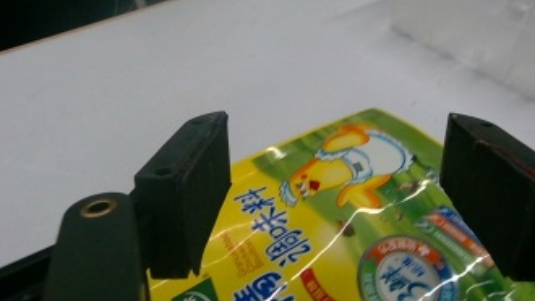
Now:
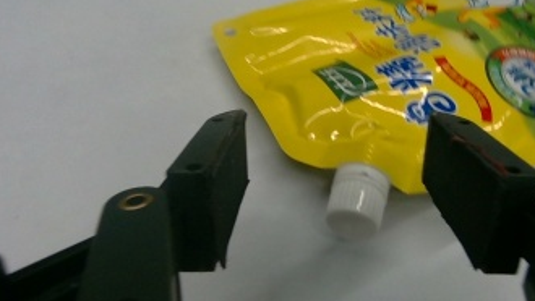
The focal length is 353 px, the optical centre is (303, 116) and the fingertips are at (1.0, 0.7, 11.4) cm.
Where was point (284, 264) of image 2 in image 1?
out of view
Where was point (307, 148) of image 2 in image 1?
out of view
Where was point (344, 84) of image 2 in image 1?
out of view
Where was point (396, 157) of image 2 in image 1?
out of view
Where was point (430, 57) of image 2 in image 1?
[295, 271]
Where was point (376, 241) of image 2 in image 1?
out of view
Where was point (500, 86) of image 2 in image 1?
out of view
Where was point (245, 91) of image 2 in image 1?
out of view
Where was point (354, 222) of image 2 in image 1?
out of view
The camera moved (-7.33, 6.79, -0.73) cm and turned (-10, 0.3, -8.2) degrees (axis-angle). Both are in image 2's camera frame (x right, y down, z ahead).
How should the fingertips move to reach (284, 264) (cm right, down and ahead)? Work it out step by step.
In image 1: out of view, so can't triangulate
Estimated depth ≈ 13.3 cm
Right of the camera = (x − centre x) × depth ÷ focal length = (284 − 303) × 13.3 ÷ 353 = -0.7 cm
Down from the camera = (y − centre y) × depth ÷ focal length = (264 − 116) × 13.3 ÷ 353 = 5.6 cm
Offset = (right, down, depth) − fingertips = (-0.7, 5.6, 13.3) − (1.0, 0.7, 11.4) = (-1.7, 4.9, 1.9) cm
If I closed now, would that point be between the fingertips? no
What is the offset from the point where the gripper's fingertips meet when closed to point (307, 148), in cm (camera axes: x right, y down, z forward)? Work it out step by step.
In image 1: out of view, so can't triangulate
Estimated depth ≈ 14.6 cm
Right of the camera = (x − centre x) × depth ÷ focal length = (307 − 303) × 14.6 ÷ 353 = 0.2 cm
Down from the camera = (y − centre y) × depth ÷ focal length = (148 − 116) × 14.6 ÷ 353 = 1.3 cm
Offset = (right, down, depth) − fingertips = (0.2, 1.3, 14.6) − (1.0, 0.7, 11.4) = (-0.8, 0.6, 3.2) cm
If I closed now, would that point be between the fingertips? no
